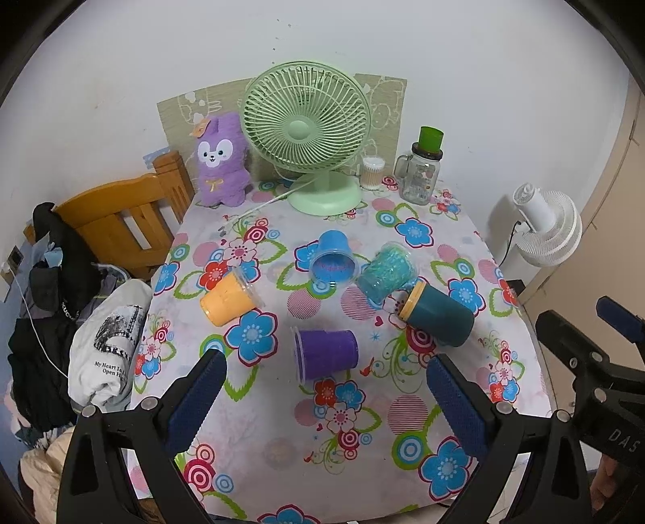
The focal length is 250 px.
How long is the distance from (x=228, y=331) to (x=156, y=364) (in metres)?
0.14

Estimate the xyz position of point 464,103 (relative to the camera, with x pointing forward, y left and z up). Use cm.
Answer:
(44.6, -36.7, 46.7)

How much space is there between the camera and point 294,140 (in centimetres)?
34.8

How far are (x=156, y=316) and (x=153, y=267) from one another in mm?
544

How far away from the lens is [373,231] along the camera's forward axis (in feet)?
1.62

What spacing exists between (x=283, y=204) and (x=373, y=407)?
459 millimetres

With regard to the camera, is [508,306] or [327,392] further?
[508,306]

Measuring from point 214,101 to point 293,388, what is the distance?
61.1 cm

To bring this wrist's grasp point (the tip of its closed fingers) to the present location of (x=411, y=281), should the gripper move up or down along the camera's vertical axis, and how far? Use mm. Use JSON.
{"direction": "up", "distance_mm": 34}

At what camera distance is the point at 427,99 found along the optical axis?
45.1 centimetres

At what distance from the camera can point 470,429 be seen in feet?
0.21

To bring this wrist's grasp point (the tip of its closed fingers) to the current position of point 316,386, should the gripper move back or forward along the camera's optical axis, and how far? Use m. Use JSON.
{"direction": "forward", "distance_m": 0.186}

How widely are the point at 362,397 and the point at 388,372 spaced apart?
52mm

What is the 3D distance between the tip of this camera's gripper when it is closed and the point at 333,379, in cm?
21.7

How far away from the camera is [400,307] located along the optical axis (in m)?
0.39

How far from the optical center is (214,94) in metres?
0.41

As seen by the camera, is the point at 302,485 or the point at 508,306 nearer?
the point at 302,485

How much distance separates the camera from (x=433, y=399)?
298mm

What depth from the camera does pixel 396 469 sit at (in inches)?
9.58

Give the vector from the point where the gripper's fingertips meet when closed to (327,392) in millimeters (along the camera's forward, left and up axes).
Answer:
(181, -4, -115)

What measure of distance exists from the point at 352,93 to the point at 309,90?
63mm

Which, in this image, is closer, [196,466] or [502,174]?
[196,466]

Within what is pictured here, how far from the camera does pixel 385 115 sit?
1.622 feet

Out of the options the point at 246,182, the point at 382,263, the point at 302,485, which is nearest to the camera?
the point at 302,485

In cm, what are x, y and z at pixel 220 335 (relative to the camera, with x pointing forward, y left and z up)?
(35.9, 16.3, -8.6)

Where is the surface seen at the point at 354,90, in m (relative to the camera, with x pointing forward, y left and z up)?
(0.281, -0.043, 0.279)

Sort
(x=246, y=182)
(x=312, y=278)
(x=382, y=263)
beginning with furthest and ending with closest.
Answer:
(x=246, y=182), (x=312, y=278), (x=382, y=263)
